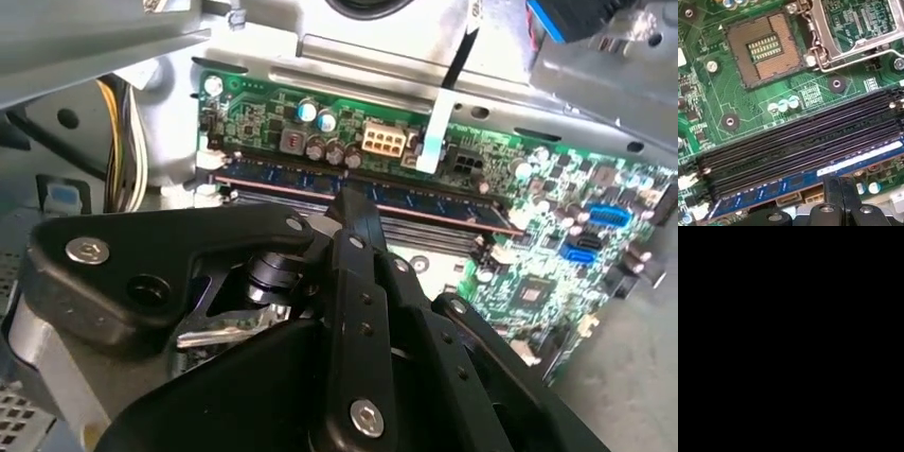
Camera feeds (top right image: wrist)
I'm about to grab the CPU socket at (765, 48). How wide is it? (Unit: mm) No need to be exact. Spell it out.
Thirty-nine millimetres

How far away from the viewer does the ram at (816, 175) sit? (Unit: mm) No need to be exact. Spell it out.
One hundred ninety-five millimetres

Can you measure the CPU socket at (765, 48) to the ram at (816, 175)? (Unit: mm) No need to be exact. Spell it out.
Eighty-six millimetres

